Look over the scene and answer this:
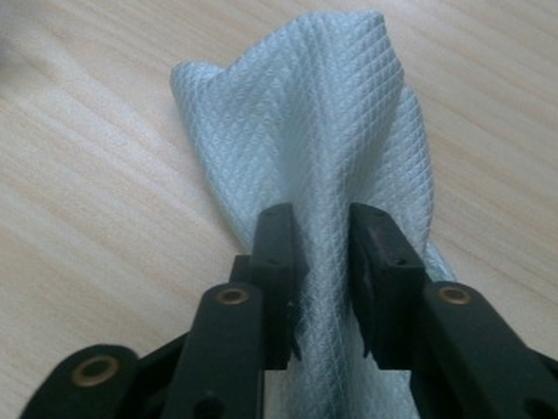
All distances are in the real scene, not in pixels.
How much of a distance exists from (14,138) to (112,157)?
3.1 centimetres

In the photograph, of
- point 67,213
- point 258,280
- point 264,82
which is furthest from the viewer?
point 67,213

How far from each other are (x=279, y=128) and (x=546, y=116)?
115mm

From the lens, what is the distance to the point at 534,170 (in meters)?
0.137

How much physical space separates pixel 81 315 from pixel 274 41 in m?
0.094

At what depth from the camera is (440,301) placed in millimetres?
63

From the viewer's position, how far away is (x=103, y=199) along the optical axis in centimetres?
12.0

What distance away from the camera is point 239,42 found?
5.48 inches

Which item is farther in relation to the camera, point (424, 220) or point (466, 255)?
point (466, 255)

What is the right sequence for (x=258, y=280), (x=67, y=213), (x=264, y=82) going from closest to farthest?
(x=258, y=280) → (x=264, y=82) → (x=67, y=213)

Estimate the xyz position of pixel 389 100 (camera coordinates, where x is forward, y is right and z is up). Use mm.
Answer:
(92, 27, 27)

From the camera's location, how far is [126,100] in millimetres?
129

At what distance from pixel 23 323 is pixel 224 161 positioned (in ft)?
0.249

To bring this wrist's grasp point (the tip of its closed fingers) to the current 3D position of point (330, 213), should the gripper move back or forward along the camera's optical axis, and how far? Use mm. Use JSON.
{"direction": "back", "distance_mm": 29}

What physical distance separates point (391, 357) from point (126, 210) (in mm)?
89

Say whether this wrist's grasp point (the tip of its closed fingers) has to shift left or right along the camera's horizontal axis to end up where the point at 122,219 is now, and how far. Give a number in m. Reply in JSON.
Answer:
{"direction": "left", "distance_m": 0.059}

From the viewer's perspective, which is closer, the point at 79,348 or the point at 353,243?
the point at 353,243

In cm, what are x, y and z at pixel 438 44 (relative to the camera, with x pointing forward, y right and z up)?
(14.7, 6.3, 6.5)

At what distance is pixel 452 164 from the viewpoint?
13.4 centimetres

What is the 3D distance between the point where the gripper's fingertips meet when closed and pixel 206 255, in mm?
35

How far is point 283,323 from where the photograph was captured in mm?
70

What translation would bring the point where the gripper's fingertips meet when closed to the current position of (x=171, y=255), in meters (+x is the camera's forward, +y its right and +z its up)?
(0.006, -0.044, -0.008)

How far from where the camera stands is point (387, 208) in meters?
0.100

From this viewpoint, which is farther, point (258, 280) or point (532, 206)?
point (532, 206)

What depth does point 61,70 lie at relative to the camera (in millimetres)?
130

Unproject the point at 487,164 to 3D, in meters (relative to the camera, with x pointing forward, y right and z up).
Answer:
(0.136, 0.076, 0.016)

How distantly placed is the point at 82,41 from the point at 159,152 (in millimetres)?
51
